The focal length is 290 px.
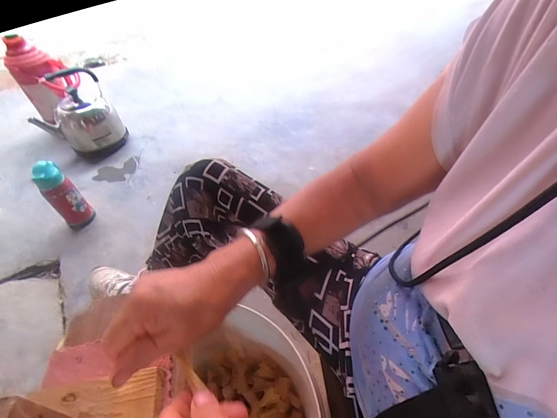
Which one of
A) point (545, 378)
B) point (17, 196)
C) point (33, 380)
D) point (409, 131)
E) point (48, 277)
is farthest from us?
point (17, 196)

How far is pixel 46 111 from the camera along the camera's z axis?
3.905ft

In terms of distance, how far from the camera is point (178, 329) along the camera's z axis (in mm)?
227

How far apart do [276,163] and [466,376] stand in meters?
0.94

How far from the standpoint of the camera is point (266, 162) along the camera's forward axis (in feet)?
3.58

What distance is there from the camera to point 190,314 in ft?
0.76

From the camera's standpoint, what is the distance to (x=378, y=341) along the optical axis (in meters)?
0.28

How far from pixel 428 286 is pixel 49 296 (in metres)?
0.94

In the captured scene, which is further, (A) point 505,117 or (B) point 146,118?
(B) point 146,118

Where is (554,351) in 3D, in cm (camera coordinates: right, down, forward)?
(16.2, 8.4, 16.7)

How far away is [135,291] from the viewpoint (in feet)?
0.74

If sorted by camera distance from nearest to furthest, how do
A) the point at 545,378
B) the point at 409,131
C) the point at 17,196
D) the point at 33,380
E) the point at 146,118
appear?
1. the point at 545,378
2. the point at 409,131
3. the point at 33,380
4. the point at 17,196
5. the point at 146,118

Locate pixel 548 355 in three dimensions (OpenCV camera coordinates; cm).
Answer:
(16.0, 8.7, 16.9)

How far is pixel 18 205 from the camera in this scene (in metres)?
1.01

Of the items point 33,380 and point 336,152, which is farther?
point 336,152

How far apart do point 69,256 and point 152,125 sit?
665 millimetres

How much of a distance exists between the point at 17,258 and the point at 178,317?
0.95 m

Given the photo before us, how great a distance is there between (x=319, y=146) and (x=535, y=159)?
3.403 ft

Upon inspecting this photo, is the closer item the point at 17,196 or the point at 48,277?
the point at 48,277

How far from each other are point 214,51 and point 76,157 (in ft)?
2.46

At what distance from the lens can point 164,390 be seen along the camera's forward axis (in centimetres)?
31.5

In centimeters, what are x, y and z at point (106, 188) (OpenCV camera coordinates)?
(-62.8, -7.6, 104.1)

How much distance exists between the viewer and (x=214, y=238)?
0.47 meters
